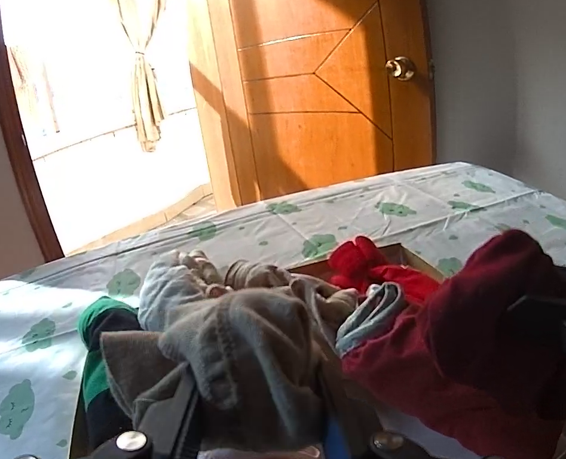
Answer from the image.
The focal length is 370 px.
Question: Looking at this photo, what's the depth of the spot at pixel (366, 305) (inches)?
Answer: 8.3 inches.

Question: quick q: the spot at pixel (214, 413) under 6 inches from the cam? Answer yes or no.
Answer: Yes.

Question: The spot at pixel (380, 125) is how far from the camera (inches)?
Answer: 38.2 inches.

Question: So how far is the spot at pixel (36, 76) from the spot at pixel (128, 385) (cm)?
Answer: 284.9 centimetres.

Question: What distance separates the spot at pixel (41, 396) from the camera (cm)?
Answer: 23.9 centimetres.

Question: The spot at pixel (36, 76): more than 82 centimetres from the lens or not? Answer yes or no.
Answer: Yes.

